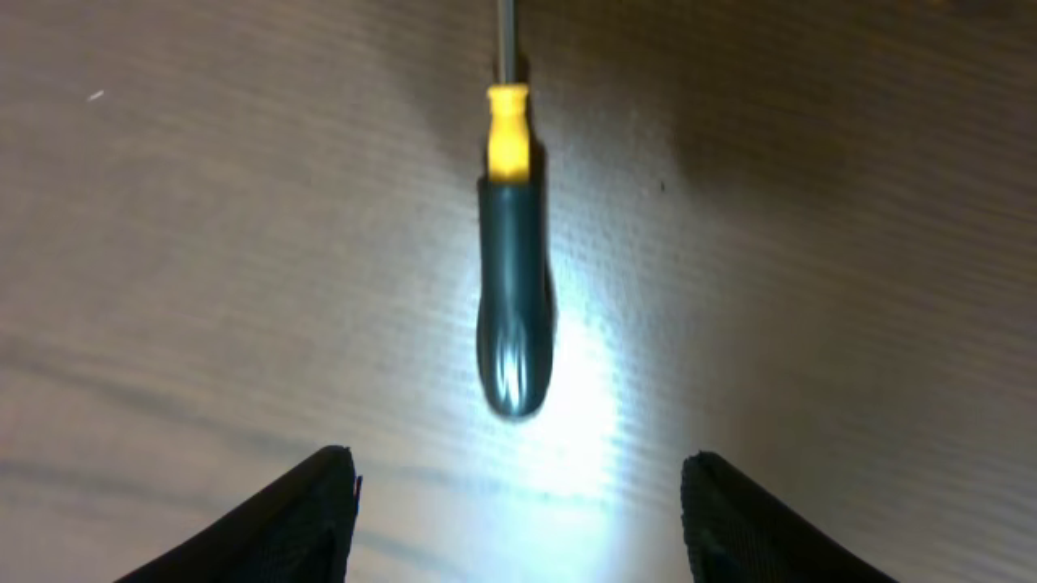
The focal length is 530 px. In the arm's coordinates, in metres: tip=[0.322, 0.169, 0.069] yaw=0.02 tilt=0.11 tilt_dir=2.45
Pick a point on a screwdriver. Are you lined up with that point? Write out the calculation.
Screwdriver: pixel (516, 310)
Where the gripper would land: (537, 319)
Error right in the image ≈ -0.007 m
Error up in the image ≈ 0.003 m
Image right, in the arm's axes = (cos(yaw), sin(yaw)) = (cos(0.02), sin(0.02)) = (1.000, 0.020)
Image up, in the arm's axes = (-sin(yaw), cos(yaw)) = (-0.020, 1.000)
Move = error right × image right + error up × image up = -0.007 × (1.000, 0.020) + 0.003 × (-0.020, 1.000) = (-0.007, 0.003) m
Goal = tip + move = (0.322, 0.169) + (-0.007, 0.003) = (0.315, 0.172) m
Distance to move = √((-0.007)² + 0.003²) = 0.008 m
Lined up (within 0.02 m)? 0.008 < 0.02, so yes
